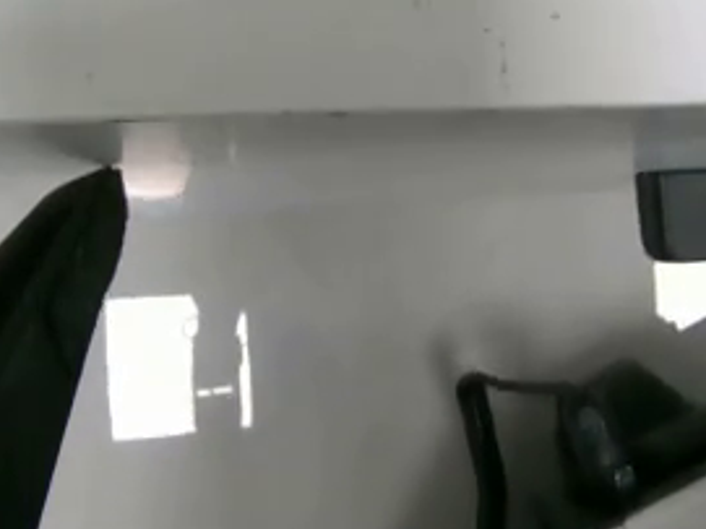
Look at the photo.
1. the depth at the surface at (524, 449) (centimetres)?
60.6
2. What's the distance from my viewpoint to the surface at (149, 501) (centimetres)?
59.4
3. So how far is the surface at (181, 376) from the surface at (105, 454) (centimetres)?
7.2
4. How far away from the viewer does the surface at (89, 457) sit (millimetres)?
589
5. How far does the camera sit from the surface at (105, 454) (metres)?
0.590
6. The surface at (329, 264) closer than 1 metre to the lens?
yes
